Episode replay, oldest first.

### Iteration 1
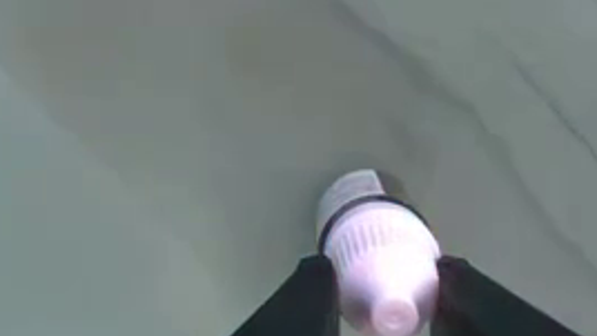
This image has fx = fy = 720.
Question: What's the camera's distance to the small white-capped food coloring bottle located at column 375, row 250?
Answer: 10.1 centimeters


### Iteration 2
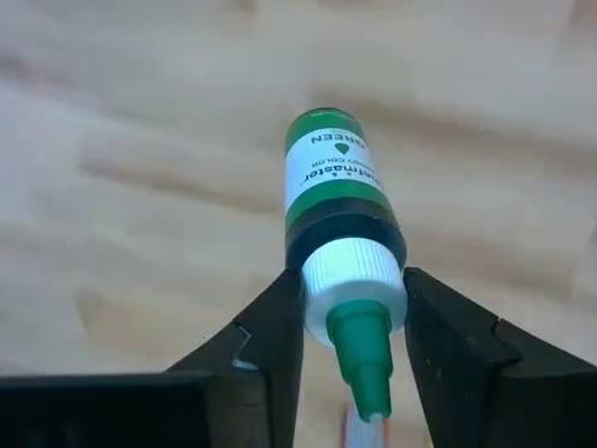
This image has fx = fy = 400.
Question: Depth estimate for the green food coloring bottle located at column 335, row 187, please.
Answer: 11.9 centimeters

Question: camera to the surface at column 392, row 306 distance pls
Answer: 9.7 centimeters

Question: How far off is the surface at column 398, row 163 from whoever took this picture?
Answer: 24.4 centimeters

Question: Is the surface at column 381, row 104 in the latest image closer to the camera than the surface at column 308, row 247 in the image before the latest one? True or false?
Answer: false

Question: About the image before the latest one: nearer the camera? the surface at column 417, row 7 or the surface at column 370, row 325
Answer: the surface at column 370, row 325

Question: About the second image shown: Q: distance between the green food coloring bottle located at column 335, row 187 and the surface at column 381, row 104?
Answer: 13.6 centimeters

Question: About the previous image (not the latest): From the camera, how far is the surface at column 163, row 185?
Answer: 14.2 centimeters

